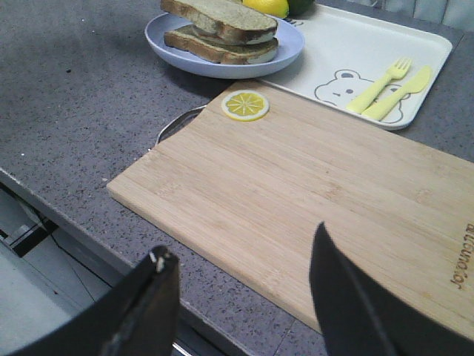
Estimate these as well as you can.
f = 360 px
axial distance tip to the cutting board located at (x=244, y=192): 224 mm.
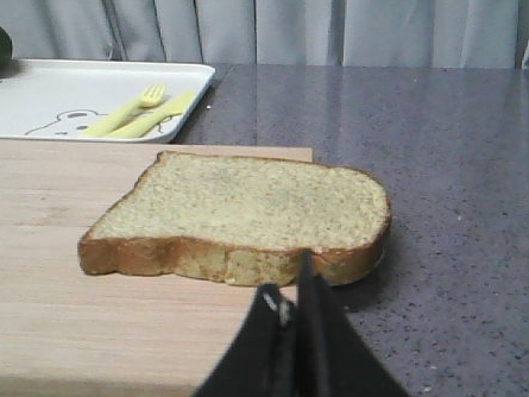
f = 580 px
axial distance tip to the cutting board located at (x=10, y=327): 102 mm.
